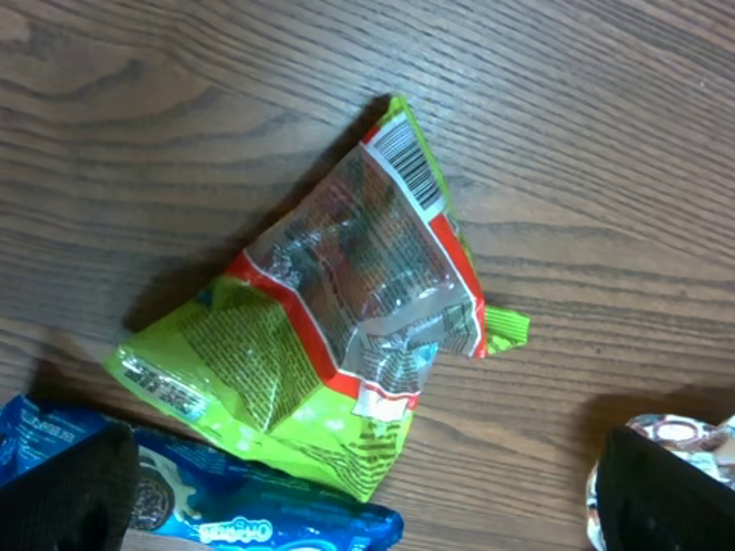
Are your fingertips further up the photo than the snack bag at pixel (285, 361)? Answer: no
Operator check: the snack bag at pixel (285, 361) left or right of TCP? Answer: left
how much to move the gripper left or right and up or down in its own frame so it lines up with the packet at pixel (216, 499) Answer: left 6.5 cm, down 11.8 cm
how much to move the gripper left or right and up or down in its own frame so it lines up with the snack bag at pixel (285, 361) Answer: left 3.0 cm, down 4.8 cm
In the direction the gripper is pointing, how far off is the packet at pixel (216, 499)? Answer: 8.7 cm
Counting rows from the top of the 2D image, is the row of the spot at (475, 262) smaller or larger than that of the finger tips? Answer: smaller
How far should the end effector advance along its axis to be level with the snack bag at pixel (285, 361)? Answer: 9.7 cm
